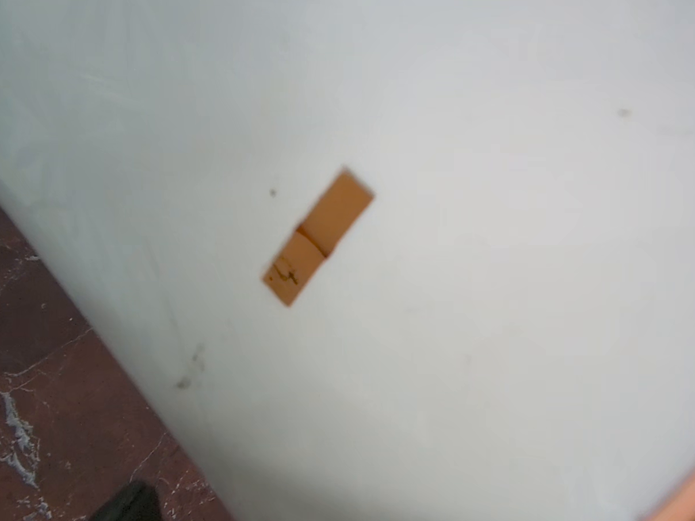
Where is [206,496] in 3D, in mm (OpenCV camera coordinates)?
(-97, 153, 261)

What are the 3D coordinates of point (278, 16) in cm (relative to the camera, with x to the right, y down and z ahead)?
(-1.3, -4.4, 7.6)

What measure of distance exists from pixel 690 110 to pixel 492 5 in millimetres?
36

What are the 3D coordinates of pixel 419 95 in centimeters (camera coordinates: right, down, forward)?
(1.2, -2.6, 6.7)

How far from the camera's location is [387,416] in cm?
6.0

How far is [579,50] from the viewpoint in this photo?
2.63 inches

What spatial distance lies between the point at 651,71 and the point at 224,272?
0.267 feet

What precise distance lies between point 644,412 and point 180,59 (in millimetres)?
100

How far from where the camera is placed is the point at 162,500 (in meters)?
0.259

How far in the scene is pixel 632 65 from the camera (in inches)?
2.58

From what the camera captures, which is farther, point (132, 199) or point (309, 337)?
point (132, 199)

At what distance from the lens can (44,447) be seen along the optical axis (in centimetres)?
26.6

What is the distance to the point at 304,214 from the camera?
0.069m

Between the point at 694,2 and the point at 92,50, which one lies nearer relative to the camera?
the point at 694,2

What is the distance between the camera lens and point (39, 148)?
0.102 m

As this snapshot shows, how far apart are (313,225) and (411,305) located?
2.1 cm

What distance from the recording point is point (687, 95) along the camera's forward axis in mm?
63

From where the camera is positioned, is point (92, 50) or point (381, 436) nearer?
point (381, 436)

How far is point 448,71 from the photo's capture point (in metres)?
0.068

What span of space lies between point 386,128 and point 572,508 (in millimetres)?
59
